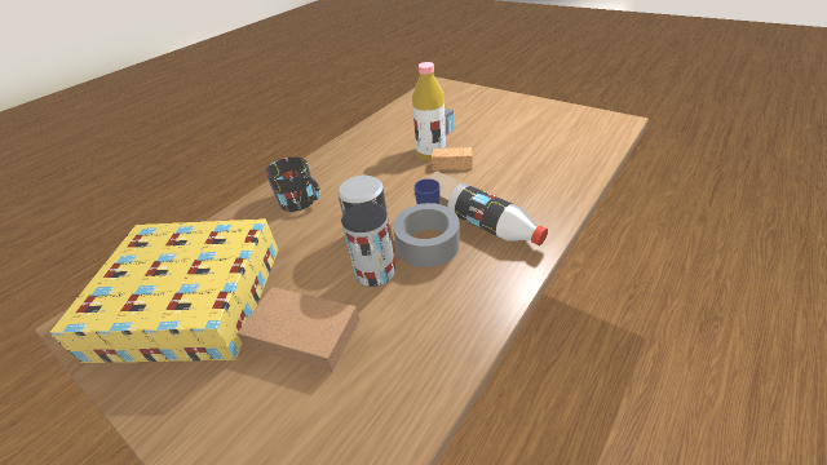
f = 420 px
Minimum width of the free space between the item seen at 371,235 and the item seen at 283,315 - 2.3 in
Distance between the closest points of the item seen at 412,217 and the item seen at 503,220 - 0.7 in
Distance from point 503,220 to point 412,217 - 6.0 in
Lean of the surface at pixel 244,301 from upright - 0°
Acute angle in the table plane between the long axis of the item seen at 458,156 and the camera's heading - 81°
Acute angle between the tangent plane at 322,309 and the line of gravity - 90°
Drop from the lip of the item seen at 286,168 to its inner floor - 2.9 in
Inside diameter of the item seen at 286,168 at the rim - 3.0 in
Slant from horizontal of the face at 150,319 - 0°
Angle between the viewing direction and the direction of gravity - 49°
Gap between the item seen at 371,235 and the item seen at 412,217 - 0.7 in
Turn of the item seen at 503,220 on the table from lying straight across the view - 42°
